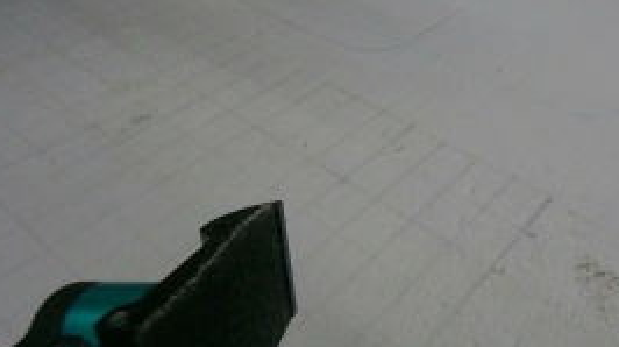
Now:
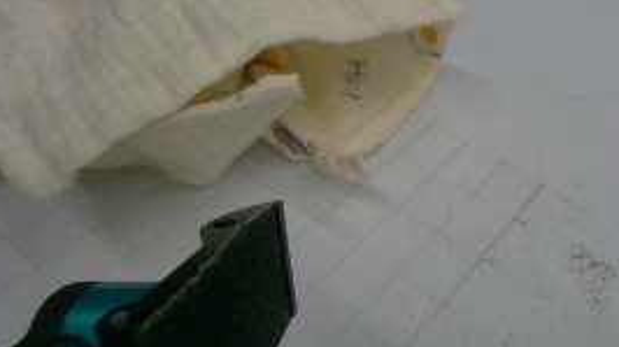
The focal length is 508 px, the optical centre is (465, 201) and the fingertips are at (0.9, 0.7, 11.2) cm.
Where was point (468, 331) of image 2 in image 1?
[479, 337]
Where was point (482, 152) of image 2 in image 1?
[493, 168]
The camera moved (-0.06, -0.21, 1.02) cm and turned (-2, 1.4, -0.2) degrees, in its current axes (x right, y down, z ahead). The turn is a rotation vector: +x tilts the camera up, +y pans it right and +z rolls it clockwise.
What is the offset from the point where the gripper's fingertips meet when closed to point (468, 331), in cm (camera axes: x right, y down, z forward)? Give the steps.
Match in image 1: (479, 337)
Lens distortion: small
With the camera's turn undone = (479, 337) rotated by (2, -1.4, 0.2) degrees = (466, 318)
Disparity in y = 318 − 331 = -13 px
Pixels from centre = 318 − 201 = 117 px
Depth = (focal length × move down − pixels from centre × move ahead) / disparity = (508 × (-0.21) − 117 × 1.02) / (-13) = (-106.68 − 119.34) / (-13) = -226.02 / (-13) = 17.4 cm
Right of the camera = (x − centre x) × depth / focal length = (468 − 465) × 17.4 / 508 = 0.1 cm
Down from the camera = (y − centre y) × depth / focal length = (331 − 201) × 17.4 / 508 = 4.5 cm
From the fingertips = (right, down, depth) − fingertips = (0.1, 4.5, 17.4) − (0.9, 0.7, 11.2) = (-0.8, 3.8, 6.2) cm
Would closing now pinch that exact spot? no
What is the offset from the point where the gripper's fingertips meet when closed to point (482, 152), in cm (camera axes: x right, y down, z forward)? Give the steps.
Match in image 1: (493, 168)
Lens distortion: small
With the camera's turn undone = (493, 168) rotated by (2, -1.4, 0.2) degrees = (481, 150)
Disparity in y = 150 − 152 = -2 px, too small to triangulate
Depth ≈ 22.3 cm
Right of the camera = (x − centre x) × depth / focal length = (482 − 465) × 22.3 / 508 = 0.7 cm
Down from the camera = (y − centre y) × depth / focal length = (152 − 201) × 22.3 / 508 = -2.2 cm
From the fingertips = (right, down, depth) − fingertips = (0.7, -2.2, 22.3) − (0.9, 0.7, 11.2) = (-0.2, -2.9, 11.1) cm
Would closing now pinch that exact spot? no
